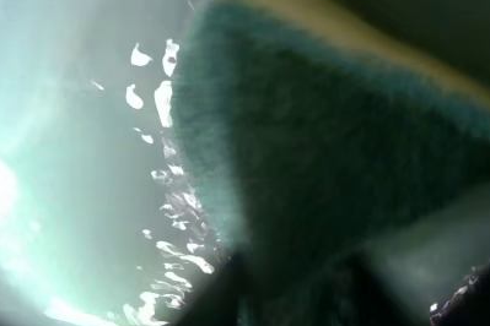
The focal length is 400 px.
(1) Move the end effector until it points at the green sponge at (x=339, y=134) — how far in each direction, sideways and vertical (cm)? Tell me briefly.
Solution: Approximately 1.0 cm right and 3.3 cm up.
